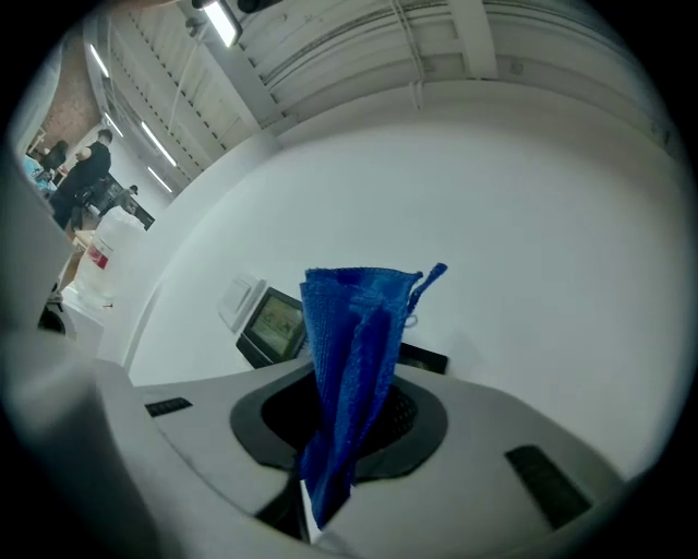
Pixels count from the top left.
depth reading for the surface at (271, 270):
240 mm
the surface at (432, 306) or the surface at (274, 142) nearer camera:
the surface at (432, 306)
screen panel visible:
yes
